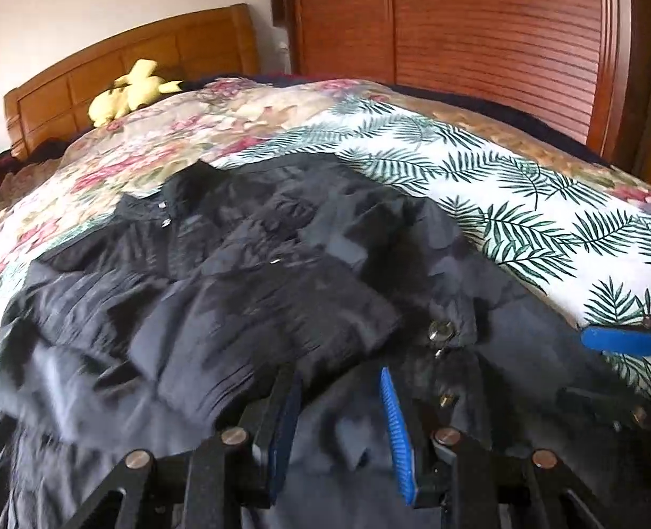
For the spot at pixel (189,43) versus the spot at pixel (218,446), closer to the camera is the spot at pixel (218,446).
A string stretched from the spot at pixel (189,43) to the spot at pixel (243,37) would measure 30 centimeters.
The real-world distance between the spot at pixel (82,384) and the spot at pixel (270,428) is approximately 20 centimeters.
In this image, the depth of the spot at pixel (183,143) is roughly 75 centimeters.
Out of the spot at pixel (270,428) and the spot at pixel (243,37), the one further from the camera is the spot at pixel (243,37).
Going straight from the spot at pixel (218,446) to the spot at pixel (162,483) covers 2 centimeters.
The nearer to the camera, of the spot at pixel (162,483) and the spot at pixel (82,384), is the spot at pixel (162,483).
